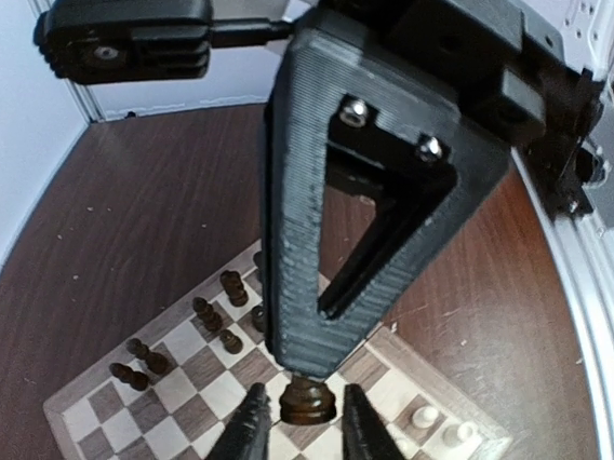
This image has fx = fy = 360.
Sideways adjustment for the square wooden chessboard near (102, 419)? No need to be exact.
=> 17 cm left
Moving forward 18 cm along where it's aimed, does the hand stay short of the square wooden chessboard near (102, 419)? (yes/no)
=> No
